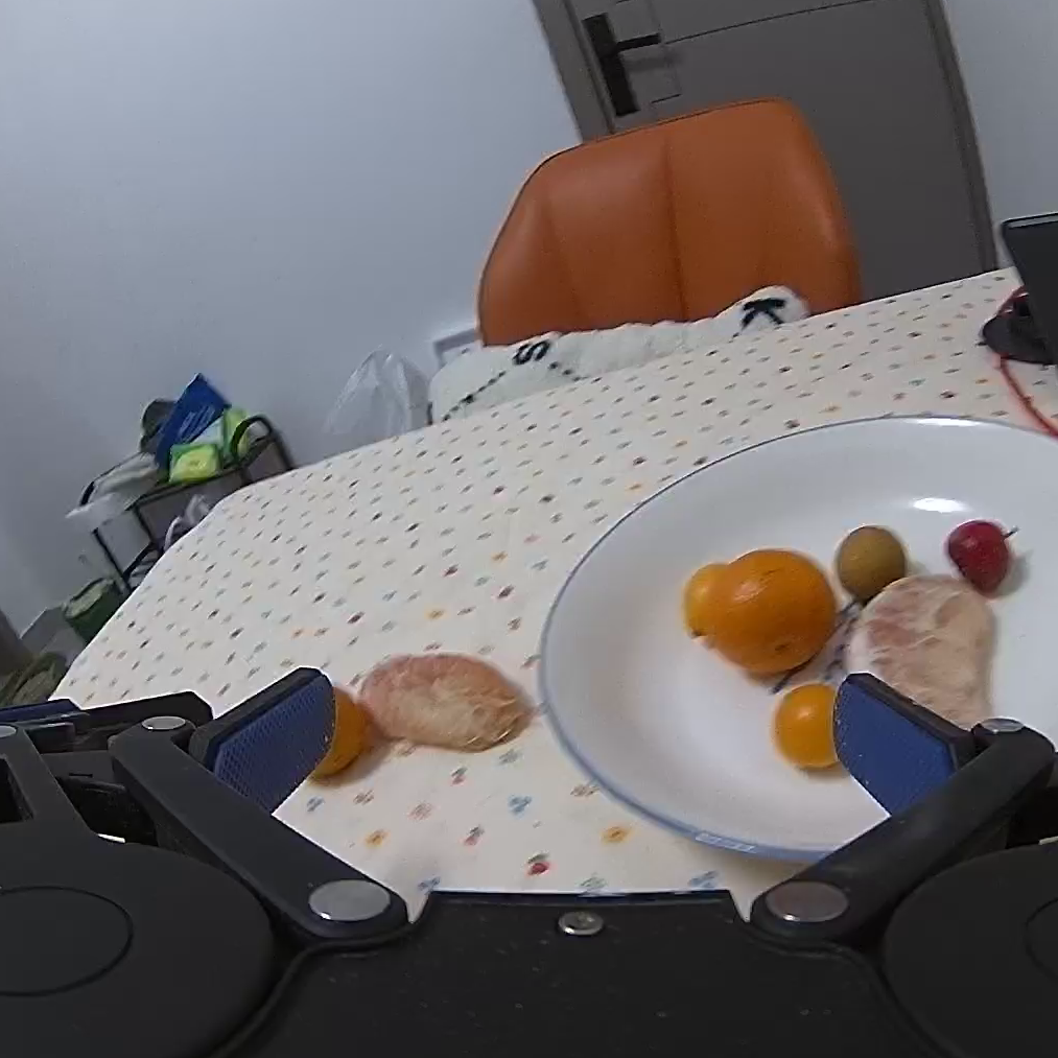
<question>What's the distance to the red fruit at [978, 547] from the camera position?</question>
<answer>Close to 24.1 centimeters.</answer>
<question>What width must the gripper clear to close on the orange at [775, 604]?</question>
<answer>It measures about 4.1 centimeters.</answer>
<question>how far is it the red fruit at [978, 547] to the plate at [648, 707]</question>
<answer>approx 12.5 centimeters</answer>
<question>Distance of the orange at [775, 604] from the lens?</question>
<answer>Approximately 23.7 centimeters.</answer>
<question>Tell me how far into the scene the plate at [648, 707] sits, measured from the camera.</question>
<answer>Around 25.2 centimeters.</answer>
